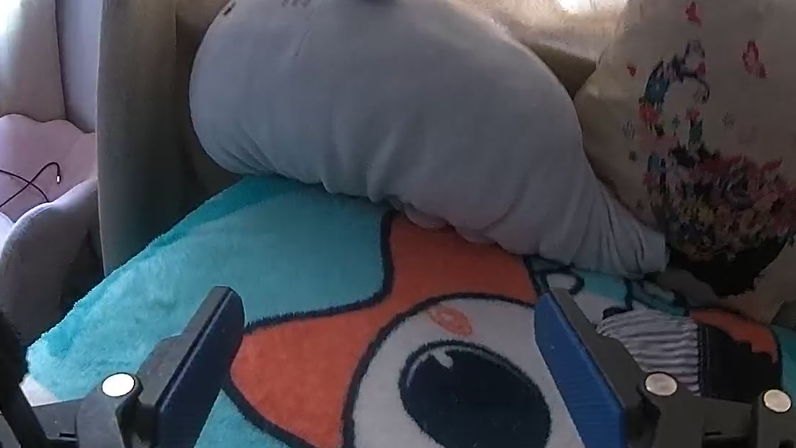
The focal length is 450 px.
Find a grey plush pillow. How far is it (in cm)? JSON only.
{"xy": [357, 82], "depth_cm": 31.2}
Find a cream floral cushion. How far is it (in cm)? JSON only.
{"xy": [739, 127], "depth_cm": 23.8}
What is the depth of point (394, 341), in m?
0.276
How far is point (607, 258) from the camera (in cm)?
34.8
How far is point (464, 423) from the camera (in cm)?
22.9
